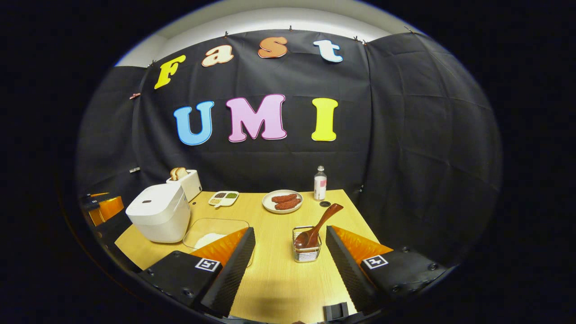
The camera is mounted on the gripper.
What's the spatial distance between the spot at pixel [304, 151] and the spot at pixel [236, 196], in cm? 52.4 cm
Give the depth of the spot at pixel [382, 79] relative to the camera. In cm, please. 71.0 cm
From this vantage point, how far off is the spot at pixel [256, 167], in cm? 91.3 cm
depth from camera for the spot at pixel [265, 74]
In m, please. 0.739 m
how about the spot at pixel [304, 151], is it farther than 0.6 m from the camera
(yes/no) yes
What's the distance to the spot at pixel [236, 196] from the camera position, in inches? 30.5 in
